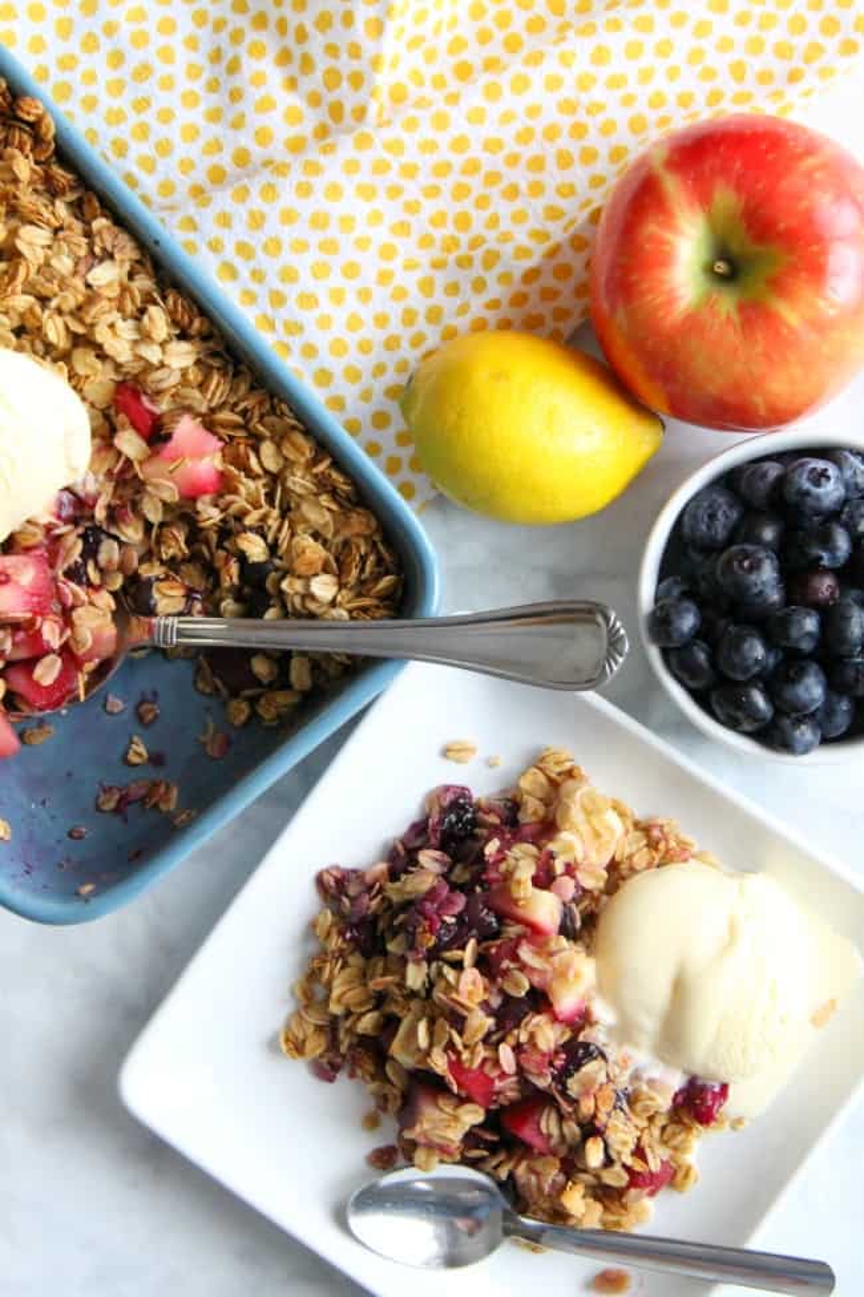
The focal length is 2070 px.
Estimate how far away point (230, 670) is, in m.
0.614
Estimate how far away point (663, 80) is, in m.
0.624
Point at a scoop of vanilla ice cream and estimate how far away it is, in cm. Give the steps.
Position in the image: (719, 976)
Edge pixels: (602, 912), (815, 1029)
Size in pixels = sqrt((815 - 602)**2 + (1029 - 912)**2) = 243 px
Real size ~ 7.2 cm
Depth = focal length * real size / size in pixels = 2070 * 7.2 / 243 = 61.3 cm
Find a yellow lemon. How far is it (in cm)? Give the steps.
Position in the image: (527, 427)
Edge pixels: (402, 398), (646, 459)
Size in pixels = sqrt((646 - 402)**2 + (459 - 398)**2) = 252 px
Real size ~ 7.3 cm
Depth = focal length * real size / size in pixels = 2070 * 7.3 / 252 = 60.0 cm
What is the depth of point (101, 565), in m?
0.599
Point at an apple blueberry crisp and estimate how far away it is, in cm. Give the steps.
Position in the image: (501, 1001)
Edge pixels: (430, 798), (589, 1224)
Size in pixels = sqrt((589 - 430)**2 + (1224 - 798)**2) = 455 px
Real size ~ 13.6 cm
Depth = focal length * real size / size in pixels = 2070 * 13.6 / 455 = 61.9 cm
